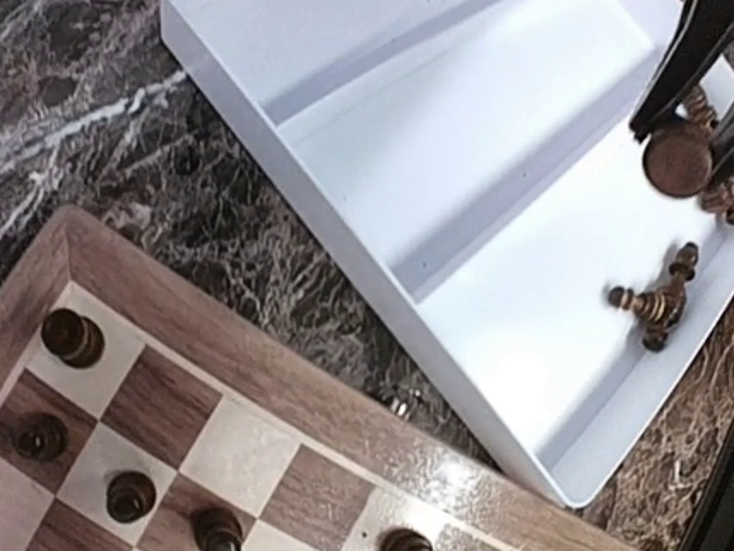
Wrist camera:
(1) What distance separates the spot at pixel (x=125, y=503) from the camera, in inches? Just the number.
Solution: 5.8
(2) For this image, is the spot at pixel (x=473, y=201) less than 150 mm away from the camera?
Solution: No
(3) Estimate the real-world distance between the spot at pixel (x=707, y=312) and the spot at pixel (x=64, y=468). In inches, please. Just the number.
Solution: 11.1
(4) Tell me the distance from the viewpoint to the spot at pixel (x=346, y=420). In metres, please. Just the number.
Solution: 0.197
